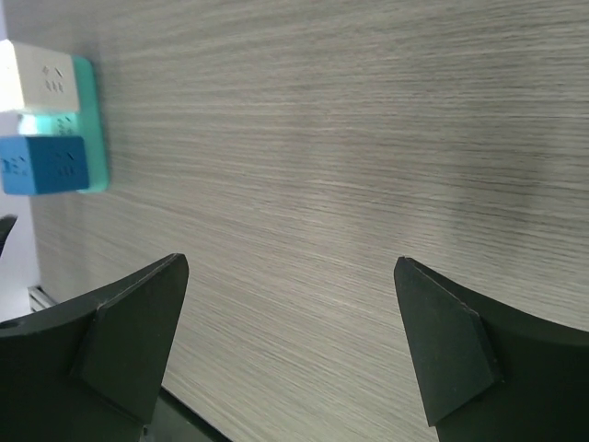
(1) Along the horizontal axis, is the end effector left of the white cube @ (38, 77)?
1: Yes
2: No
Solution: 2
(2) If the goal is to move the gripper away from the blue cube plug, is the correct sideways direction left or right?
1: left
2: right
Solution: 2
(3) For moving the white cube @ (38, 77) to the blue cube plug, state the direction in the image: up or down.
1: up
2: down
Solution: 2
